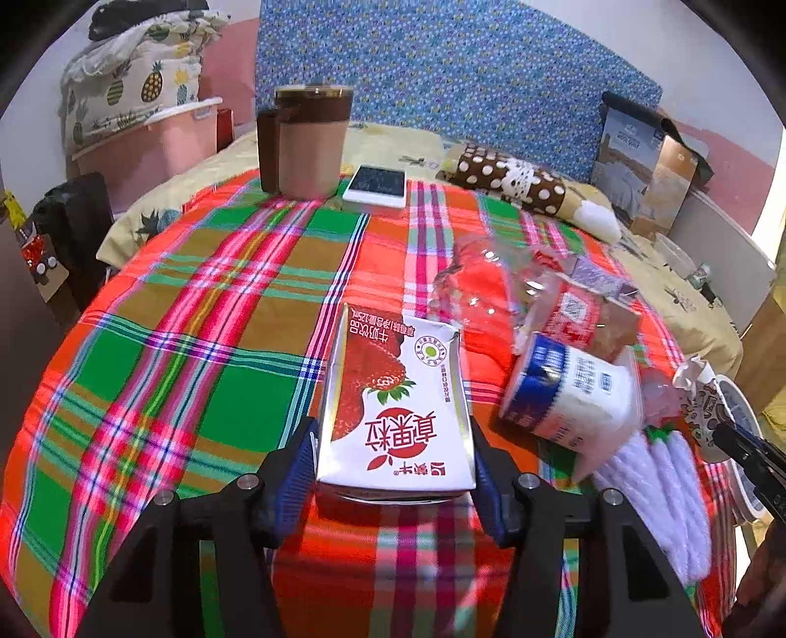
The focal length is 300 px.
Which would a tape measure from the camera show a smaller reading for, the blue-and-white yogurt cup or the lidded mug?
the blue-and-white yogurt cup
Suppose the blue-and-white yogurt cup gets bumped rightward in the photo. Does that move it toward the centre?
no
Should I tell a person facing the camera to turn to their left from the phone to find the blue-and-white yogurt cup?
yes
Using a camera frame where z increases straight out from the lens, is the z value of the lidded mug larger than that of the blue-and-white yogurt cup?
yes
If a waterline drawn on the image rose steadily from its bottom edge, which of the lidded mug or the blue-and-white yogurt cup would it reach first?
the blue-and-white yogurt cup
